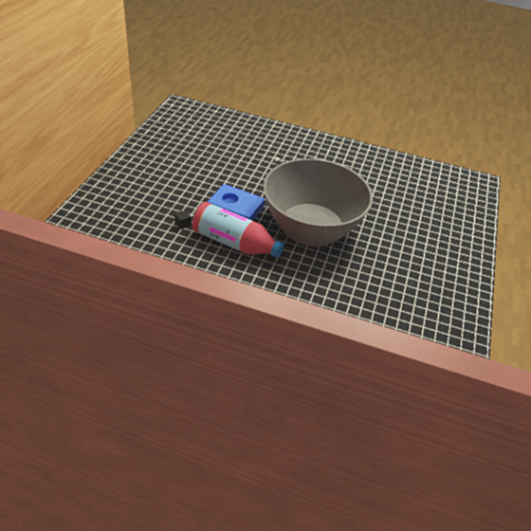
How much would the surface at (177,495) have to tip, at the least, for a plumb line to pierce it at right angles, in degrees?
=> 90
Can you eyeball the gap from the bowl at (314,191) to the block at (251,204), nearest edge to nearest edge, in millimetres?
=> 31
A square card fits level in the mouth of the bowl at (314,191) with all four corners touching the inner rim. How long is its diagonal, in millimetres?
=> 209
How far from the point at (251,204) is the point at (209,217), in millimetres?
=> 127
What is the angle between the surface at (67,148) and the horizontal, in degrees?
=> 90
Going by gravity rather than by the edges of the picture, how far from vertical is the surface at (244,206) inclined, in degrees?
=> 90
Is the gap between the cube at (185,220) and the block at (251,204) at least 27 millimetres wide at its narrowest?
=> yes
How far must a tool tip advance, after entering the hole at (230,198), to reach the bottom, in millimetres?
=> 15
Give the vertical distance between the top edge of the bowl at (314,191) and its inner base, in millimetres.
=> 87
